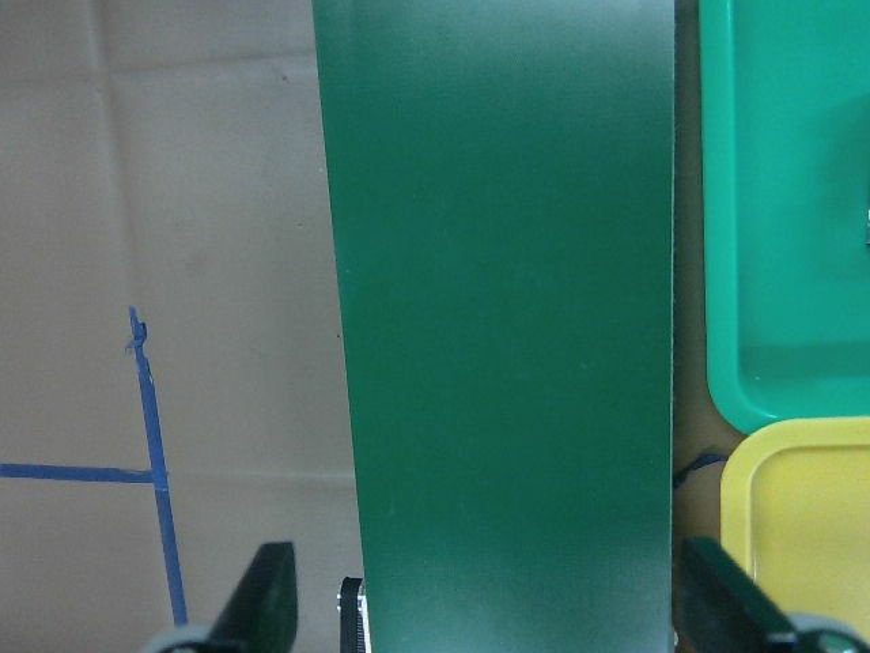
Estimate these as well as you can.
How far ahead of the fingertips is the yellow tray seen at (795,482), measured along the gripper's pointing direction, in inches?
6.9in
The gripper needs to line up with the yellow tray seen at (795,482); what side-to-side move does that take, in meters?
right 0.181m
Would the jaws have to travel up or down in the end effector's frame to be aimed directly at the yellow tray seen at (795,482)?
down
